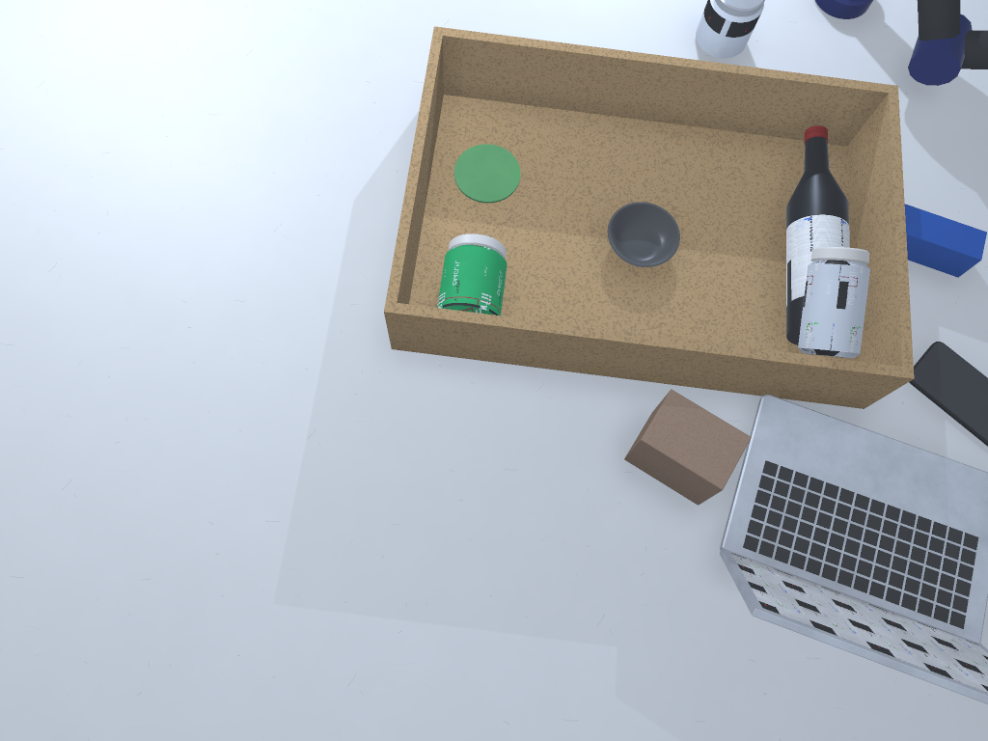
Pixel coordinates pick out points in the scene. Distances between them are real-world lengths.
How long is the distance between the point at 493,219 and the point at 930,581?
69.1cm

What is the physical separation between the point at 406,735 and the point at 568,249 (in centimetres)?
62.1

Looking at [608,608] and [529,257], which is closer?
[608,608]

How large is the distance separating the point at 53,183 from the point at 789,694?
1.112 meters

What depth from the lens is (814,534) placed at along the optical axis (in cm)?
97.2

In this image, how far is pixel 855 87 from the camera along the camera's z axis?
1054 millimetres

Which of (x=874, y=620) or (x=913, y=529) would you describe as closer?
(x=874, y=620)

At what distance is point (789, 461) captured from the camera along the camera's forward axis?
1.000 metres

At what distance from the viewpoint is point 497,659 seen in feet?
3.026

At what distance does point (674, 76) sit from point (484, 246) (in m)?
0.344

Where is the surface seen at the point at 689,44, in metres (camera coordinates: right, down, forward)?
(0.287, -0.479, 1.213)

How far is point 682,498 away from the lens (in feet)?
3.254

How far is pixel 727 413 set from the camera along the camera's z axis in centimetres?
102.9

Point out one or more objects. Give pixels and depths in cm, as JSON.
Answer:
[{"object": "coaster", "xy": [487, 173], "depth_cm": 111.9}]

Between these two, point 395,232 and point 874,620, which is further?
point 395,232

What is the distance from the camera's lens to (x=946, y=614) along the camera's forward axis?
0.948m

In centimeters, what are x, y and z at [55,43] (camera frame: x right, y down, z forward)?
(-61.9, -46.1, 116.4)

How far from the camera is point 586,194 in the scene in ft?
3.673
